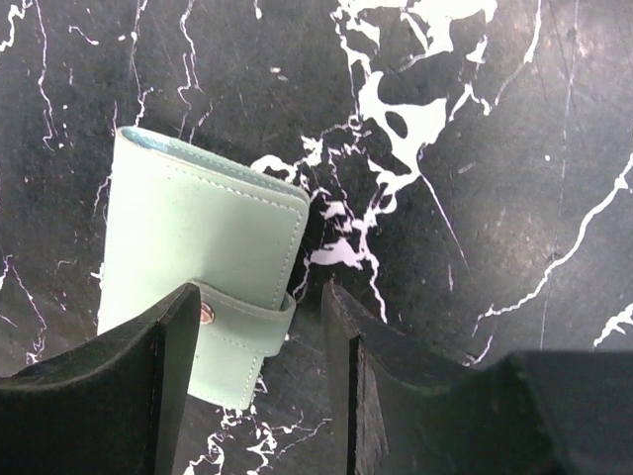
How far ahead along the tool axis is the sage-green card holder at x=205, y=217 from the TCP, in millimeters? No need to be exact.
19 mm
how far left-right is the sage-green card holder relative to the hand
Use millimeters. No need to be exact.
18 mm left
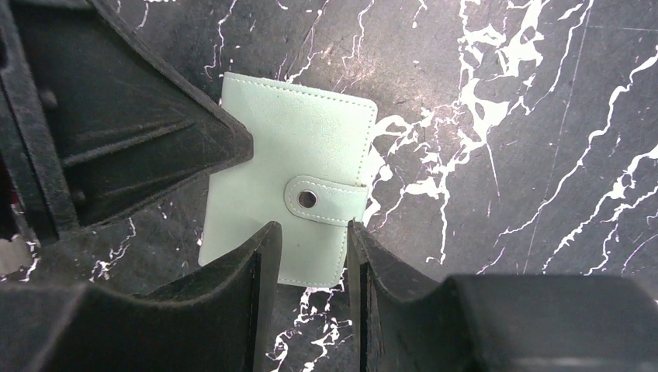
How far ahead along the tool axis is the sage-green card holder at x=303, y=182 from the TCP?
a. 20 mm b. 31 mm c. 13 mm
b.
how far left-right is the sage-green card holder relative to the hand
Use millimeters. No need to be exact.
5 mm left
